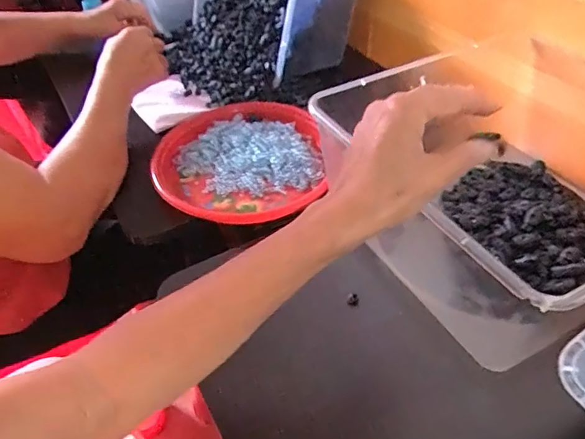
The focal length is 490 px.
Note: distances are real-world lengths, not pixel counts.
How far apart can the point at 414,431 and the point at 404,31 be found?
0.60 m

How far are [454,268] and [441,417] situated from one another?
185 millimetres

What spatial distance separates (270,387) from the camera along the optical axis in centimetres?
59.0

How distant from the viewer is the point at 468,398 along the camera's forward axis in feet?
1.85

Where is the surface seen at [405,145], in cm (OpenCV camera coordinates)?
(6.7, -4.4, 29.3)

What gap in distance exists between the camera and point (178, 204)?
1.867 feet

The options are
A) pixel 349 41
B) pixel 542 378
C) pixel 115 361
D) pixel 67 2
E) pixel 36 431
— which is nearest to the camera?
pixel 36 431

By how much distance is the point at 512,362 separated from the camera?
423 mm

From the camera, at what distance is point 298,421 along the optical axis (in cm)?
59.5

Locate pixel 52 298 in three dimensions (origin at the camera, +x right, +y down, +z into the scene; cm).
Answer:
(-34.4, 11.3, 68.6)

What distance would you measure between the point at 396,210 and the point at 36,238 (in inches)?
17.34

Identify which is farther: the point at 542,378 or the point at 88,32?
the point at 88,32

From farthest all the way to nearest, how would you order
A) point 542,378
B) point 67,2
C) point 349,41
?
point 67,2 > point 349,41 > point 542,378

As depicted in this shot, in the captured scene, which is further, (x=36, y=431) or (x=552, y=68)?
(x=552, y=68)

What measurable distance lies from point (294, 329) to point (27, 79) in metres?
0.82

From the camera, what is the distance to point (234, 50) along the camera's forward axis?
819 millimetres

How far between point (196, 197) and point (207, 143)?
0.326 feet

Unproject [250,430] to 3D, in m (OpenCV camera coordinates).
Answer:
(-0.052, 0.260, 0.600)

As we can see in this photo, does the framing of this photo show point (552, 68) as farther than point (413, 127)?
Yes

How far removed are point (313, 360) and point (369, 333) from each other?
0.07 metres

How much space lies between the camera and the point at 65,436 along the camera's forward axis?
28.0 cm

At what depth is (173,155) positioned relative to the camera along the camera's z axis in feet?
2.19

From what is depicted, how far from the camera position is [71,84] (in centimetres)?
97.7
